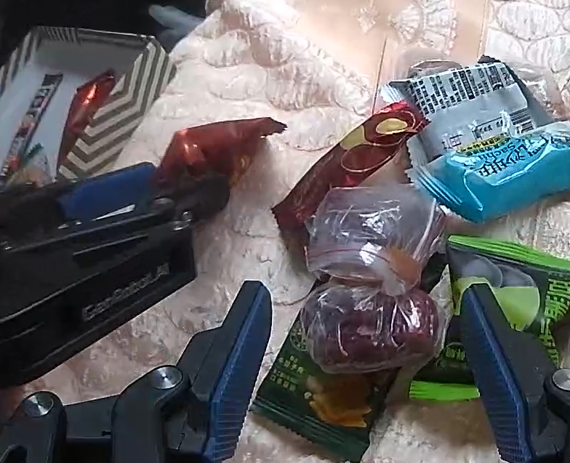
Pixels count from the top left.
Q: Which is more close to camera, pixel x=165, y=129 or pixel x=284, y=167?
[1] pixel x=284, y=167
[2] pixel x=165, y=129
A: 1
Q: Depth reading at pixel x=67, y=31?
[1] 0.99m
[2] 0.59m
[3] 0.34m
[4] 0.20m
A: 3
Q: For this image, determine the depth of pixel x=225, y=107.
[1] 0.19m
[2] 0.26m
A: 2
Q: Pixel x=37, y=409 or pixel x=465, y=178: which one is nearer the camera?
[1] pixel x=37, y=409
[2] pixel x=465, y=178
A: 1
